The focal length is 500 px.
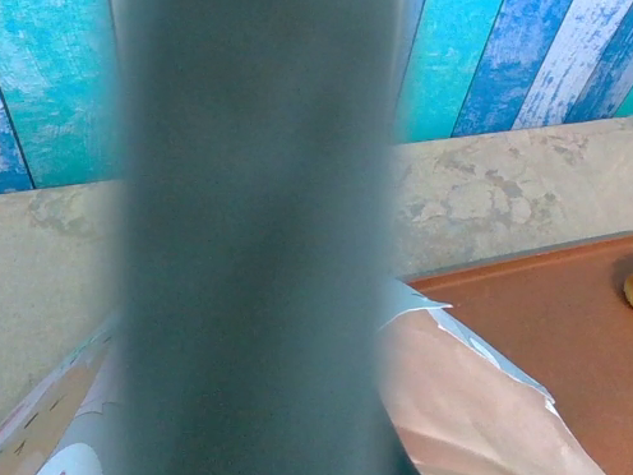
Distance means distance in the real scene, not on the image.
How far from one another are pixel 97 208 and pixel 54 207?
1.46 inches

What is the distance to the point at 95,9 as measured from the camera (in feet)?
1.260

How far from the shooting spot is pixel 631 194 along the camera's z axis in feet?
1.903

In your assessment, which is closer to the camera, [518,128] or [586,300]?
[586,300]

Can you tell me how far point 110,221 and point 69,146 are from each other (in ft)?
0.278

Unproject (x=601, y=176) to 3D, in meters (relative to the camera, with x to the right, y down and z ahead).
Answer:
(0.352, -0.075, 0.597)

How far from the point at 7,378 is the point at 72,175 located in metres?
0.208

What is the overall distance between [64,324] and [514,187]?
1.539 ft

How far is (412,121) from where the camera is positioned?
0.587 metres

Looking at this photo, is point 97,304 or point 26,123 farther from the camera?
point 26,123

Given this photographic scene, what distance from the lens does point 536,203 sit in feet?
1.793

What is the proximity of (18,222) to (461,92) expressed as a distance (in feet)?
1.573

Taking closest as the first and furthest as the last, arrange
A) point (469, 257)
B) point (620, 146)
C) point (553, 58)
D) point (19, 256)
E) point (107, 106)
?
point (19, 256) < point (107, 106) < point (469, 257) < point (553, 58) < point (620, 146)

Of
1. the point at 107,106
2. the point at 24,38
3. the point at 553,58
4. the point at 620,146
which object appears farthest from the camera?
the point at 620,146

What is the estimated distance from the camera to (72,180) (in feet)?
1.611

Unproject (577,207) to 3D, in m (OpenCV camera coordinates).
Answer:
(0.296, -0.034, 0.553)

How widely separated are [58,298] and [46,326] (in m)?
0.025

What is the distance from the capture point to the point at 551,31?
0.551 metres

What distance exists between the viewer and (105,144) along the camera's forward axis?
476mm

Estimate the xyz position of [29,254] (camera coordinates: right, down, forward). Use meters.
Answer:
(-0.238, 0.014, 0.419)

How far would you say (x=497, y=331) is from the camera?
1.403 feet

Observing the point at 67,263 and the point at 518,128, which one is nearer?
the point at 67,263

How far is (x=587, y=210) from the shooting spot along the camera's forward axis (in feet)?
1.811
